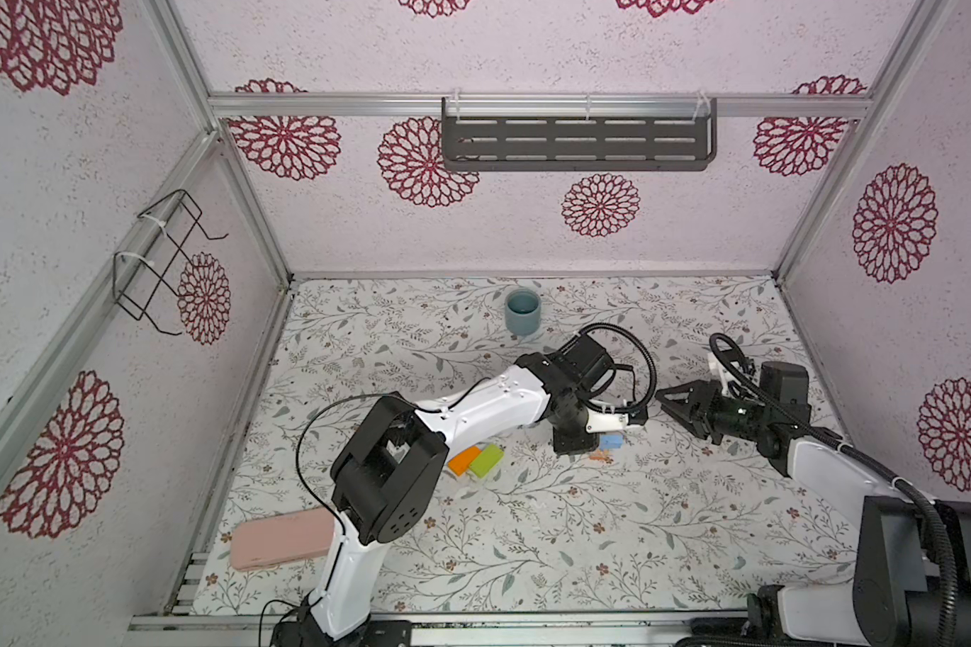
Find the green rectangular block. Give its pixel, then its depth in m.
(489, 456), 0.953 m
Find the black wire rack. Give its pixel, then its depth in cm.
(142, 276), 76.3 cm
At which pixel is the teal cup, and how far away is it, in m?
(523, 312), 1.092 m
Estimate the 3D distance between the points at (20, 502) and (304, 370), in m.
0.498
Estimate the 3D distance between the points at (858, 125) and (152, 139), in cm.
121.2
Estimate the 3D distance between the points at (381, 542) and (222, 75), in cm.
84.5
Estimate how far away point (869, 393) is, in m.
1.003
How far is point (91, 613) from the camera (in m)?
0.712
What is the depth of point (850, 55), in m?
0.904
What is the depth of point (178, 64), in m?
0.870
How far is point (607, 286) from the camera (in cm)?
123.2
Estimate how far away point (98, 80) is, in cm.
71.9
